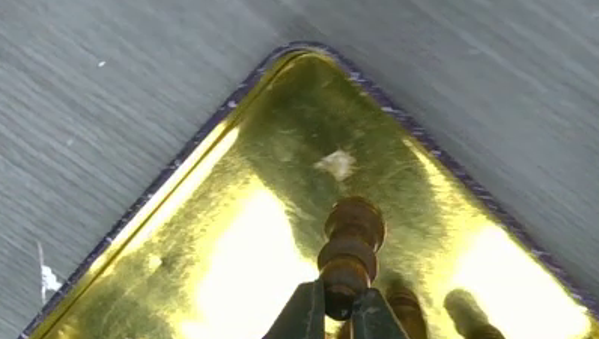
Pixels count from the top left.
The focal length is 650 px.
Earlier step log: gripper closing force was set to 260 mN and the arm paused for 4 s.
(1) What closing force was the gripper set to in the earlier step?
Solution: 260 mN
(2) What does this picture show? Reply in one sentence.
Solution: A robot gripper's dark fingers are at a brown, turned-looking piece over a shiny gold tray on a grey surface.
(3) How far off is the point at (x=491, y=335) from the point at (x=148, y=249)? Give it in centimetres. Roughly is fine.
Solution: 13 cm
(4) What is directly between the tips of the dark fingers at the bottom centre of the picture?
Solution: A glossy brown, turned-looking piece
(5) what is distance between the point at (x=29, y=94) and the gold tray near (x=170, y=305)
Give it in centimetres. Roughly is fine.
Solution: 9 cm
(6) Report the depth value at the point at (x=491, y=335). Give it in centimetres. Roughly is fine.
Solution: 23 cm
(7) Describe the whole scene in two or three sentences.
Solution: A shiny gold tray with a dark, worn rim lies on a grey, streaked surface, with one corner pointing toward the top of the picture. Dark gripper fingers reach in from the bottom edge to a glossy brown, rounded piece, and more brown pieces are partly visible nearby. Bright light reflects off the tray on both sides.
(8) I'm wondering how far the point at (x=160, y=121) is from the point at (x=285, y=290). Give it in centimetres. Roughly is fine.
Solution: 7 cm
